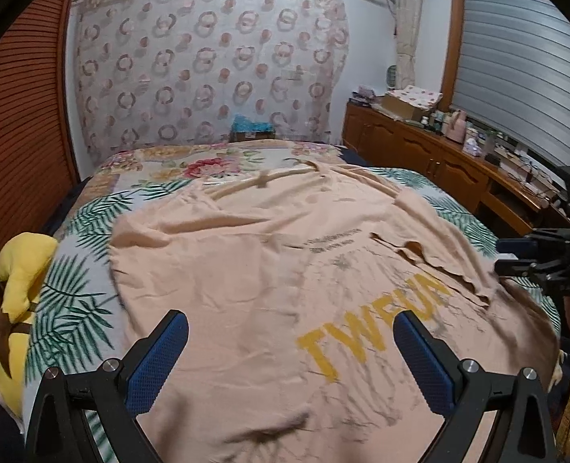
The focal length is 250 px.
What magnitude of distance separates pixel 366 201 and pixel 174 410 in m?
0.333

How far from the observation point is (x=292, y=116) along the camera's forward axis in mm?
1902

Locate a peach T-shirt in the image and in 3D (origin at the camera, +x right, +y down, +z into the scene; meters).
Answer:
(263, 280), at (-0.018, 0.041, 0.209)

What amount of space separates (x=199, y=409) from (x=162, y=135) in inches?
78.68

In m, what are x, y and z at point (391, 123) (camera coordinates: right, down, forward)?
(0.756, -0.783, 1.548)

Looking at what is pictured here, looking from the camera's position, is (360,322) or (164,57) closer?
(360,322)

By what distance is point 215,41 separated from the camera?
4.511 ft

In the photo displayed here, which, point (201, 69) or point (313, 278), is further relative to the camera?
point (201, 69)

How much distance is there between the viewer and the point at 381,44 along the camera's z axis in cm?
164.4

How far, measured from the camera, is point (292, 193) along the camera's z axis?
1.111ft

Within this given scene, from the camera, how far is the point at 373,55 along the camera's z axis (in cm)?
171.2

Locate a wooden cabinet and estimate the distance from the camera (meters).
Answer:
(424, 164), 1.341 meters

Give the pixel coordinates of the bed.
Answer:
(75, 328)

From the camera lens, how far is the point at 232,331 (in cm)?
16.7

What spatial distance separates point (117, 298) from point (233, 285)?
10.9cm

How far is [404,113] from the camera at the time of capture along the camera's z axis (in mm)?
1475

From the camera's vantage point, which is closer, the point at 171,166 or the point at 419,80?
the point at 171,166

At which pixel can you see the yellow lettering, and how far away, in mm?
[372,328], 181 mm

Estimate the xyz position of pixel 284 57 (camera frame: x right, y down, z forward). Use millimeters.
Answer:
(-9, -1356, 1592)

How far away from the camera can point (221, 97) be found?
5.466 ft

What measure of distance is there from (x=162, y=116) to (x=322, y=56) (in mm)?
1339

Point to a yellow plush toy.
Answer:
[19, 280]
